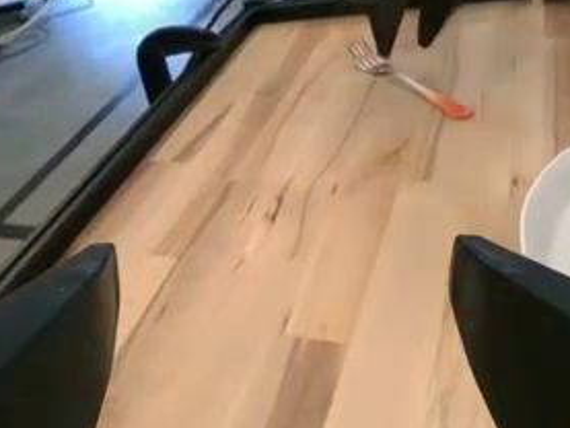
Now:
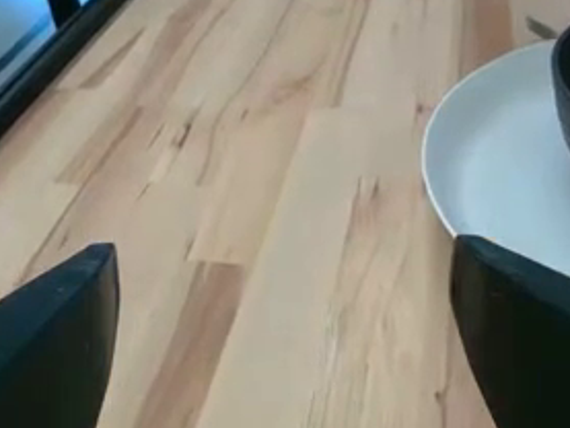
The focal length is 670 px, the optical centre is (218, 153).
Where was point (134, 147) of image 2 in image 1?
[228, 220]
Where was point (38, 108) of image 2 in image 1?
[134, 180]
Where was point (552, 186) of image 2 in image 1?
out of view
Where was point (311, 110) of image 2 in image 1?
[402, 183]
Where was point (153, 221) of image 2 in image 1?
[248, 295]
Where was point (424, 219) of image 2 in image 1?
hidden
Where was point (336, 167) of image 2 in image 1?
[430, 243]
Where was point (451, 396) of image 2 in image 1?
out of view
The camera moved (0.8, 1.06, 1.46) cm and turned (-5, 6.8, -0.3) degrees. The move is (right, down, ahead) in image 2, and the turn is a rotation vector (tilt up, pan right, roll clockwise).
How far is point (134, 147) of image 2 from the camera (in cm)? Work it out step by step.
Match in image 1: (228, 220)
Lens distortion: small
With the camera's turn undone = (228, 220) rotated by (5, -6.8, 0.3) degrees = (148, 161)
Shift in x = 148 - 134 = 14 px
Pixels from centre = 148 - 218 = -70 px
Depth = (focal length × move right - pixels from centre × move ahead) / shift = (670 × 0.8 - (-70) × 1.46) / 14 = (536 - (-102.2)) / 14 = 638.2 / 14 = 45.6 cm
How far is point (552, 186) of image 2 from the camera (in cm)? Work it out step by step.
Match in image 1: out of view, so can't triangulate
Estimated depth ≈ 35.2 cm
